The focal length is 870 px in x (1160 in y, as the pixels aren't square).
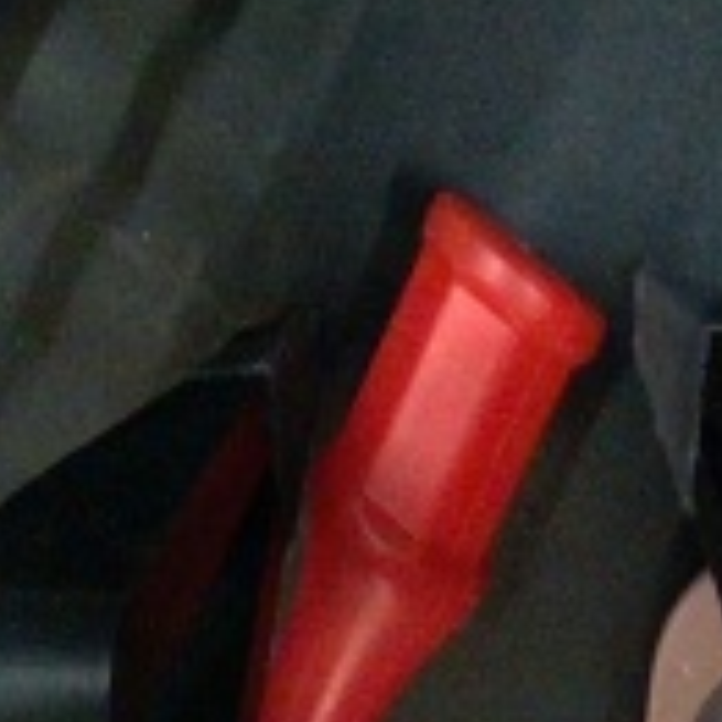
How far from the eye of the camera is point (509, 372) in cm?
10.7

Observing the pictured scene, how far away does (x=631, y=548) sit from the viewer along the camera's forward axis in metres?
0.13

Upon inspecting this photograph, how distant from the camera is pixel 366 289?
0.391 ft

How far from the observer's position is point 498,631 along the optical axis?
0.428 feet

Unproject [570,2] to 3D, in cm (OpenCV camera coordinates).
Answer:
(2.8, -3.6, 11.2)

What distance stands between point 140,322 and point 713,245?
7.9 centimetres

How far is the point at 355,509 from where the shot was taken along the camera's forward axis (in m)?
0.11

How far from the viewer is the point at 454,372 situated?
10.7 cm

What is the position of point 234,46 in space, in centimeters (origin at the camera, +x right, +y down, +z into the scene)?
(-1.7, -3.1, 11.5)

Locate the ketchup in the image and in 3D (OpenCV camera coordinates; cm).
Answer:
(416, 504), at (0.7, 1.3, 11.0)

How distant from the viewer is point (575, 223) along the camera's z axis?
116 millimetres

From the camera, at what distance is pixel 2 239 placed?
121 mm

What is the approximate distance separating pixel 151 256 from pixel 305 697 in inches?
1.88
